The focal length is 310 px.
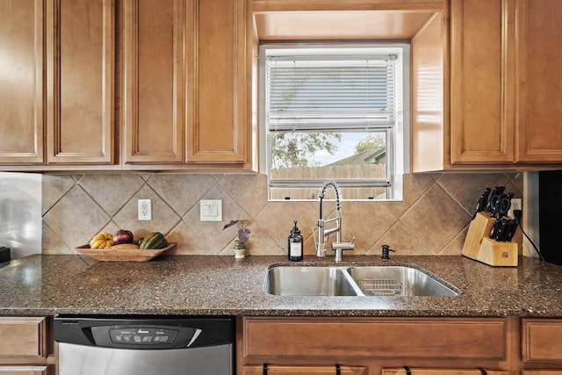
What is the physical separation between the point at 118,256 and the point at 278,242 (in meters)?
0.86

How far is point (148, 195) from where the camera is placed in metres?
1.82

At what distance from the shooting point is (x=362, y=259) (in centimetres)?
170

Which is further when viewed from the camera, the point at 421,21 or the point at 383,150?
the point at 383,150

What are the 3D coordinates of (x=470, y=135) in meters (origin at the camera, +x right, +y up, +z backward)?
(0.87, 0.24, -1.43)

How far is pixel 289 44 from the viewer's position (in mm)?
1866

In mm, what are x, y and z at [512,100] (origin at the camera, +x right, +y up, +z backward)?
(1048, 394, -1408)

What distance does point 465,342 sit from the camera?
3.40 feet

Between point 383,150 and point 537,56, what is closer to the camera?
point 537,56

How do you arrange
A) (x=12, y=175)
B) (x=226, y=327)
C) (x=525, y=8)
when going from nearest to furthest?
1. (x=226, y=327)
2. (x=525, y=8)
3. (x=12, y=175)

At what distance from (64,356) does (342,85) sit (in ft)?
6.18

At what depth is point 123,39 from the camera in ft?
4.77

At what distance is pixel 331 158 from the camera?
1957 millimetres

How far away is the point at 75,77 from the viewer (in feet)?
4.80

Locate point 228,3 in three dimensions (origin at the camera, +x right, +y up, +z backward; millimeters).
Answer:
(-243, 854, -1447)

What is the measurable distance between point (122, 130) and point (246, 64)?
0.66 m

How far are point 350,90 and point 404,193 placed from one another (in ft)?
2.37

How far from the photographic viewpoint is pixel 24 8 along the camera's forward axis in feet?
4.80

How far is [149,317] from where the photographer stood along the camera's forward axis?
105 cm

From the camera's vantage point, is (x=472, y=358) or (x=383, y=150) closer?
(x=472, y=358)

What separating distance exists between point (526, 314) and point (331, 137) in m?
1.29

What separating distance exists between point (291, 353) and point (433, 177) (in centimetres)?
129

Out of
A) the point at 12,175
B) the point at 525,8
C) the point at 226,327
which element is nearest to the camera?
the point at 226,327
